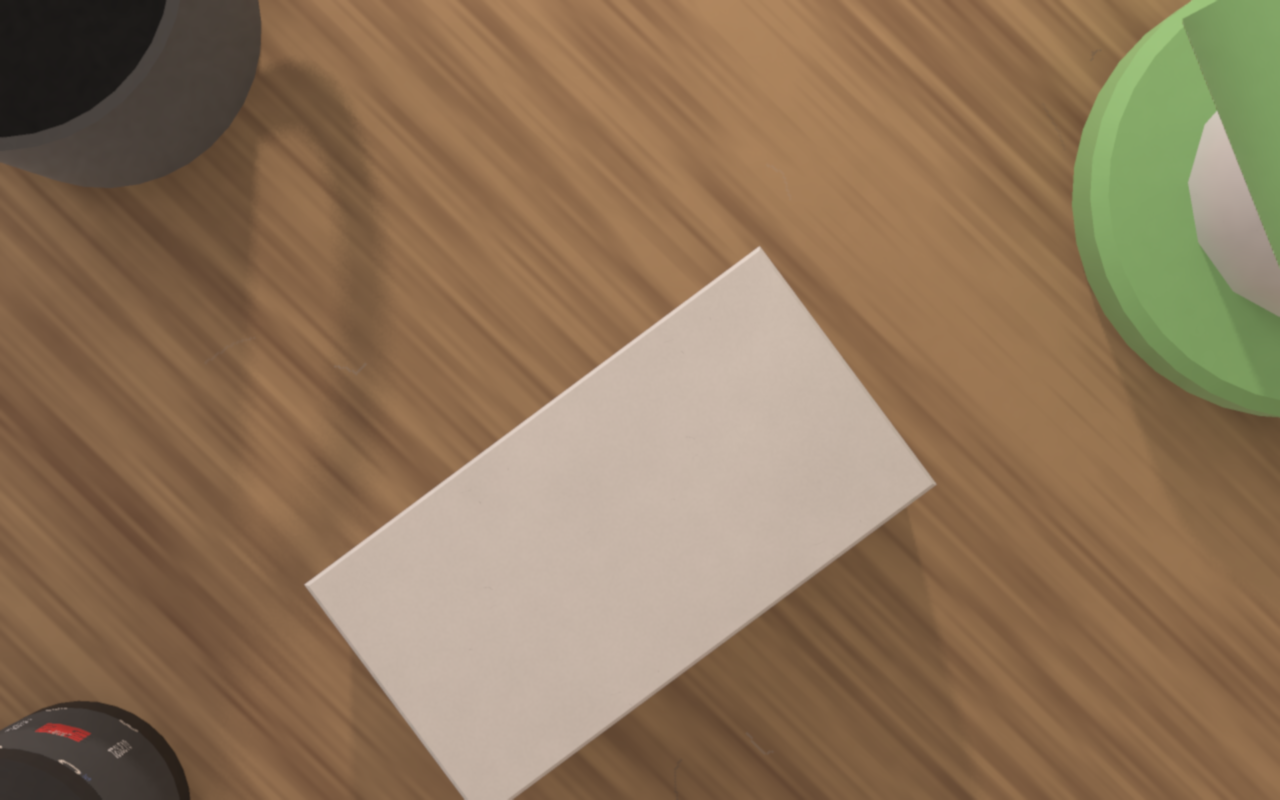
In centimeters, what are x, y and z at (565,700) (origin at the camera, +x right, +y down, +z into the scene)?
(-1.8, 7.1, 58.1)

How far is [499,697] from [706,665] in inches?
4.12

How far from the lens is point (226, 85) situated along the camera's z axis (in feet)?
2.10

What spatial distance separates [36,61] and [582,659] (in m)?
0.23

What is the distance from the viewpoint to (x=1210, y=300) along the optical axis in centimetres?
63.6

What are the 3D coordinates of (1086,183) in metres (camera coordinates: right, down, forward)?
(0.118, -0.057, 0.646)

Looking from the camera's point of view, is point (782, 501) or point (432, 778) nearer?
point (782, 501)

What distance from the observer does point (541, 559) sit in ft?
1.91

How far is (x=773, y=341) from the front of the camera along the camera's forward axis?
0.58 m

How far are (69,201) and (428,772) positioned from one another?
18.5cm

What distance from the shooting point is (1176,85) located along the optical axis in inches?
25.01

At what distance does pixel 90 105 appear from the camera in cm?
66.6

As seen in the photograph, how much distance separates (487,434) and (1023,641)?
0.518 feet

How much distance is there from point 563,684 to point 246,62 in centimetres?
19.4

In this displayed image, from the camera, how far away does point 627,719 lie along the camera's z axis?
2.206ft

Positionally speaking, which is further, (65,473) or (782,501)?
(65,473)

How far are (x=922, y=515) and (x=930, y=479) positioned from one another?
0.09 meters

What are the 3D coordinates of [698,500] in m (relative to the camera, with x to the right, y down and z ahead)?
(0.014, 0.024, 0.581)

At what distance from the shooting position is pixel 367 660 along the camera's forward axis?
0.58m

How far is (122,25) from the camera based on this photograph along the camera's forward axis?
2.185 ft
